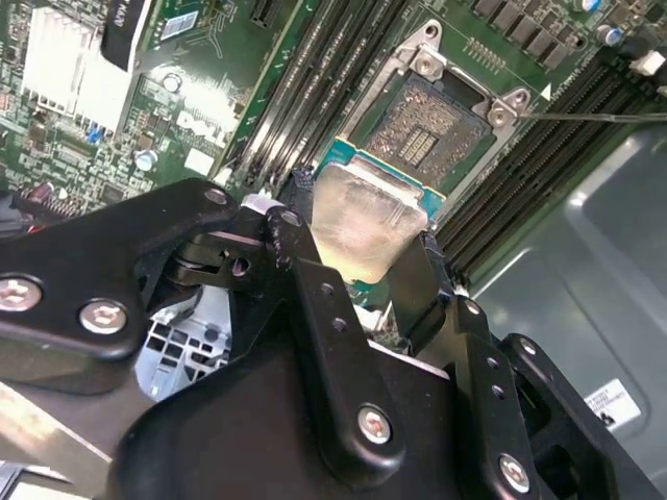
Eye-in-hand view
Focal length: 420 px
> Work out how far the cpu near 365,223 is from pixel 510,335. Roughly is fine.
59 millimetres
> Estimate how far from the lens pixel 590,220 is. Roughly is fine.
217 millimetres
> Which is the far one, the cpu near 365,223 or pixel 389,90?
Pixel 389,90
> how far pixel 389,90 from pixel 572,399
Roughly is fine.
154 millimetres
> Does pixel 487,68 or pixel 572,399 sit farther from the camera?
Pixel 487,68
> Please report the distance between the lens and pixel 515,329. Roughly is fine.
227 millimetres
